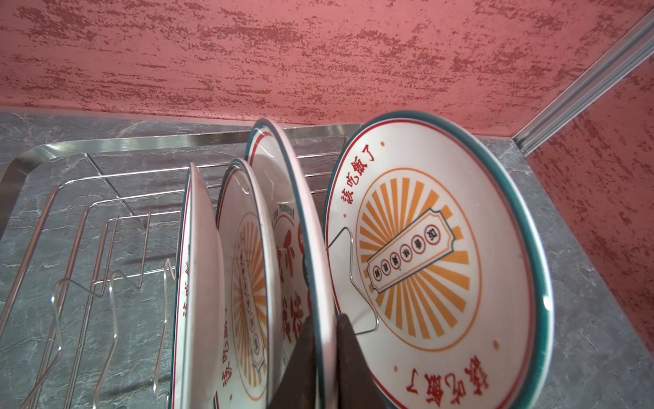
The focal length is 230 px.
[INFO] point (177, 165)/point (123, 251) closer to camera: point (123, 251)
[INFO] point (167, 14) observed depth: 267 millimetres
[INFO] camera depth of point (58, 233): 254 millimetres
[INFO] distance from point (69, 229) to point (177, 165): 129 millimetres
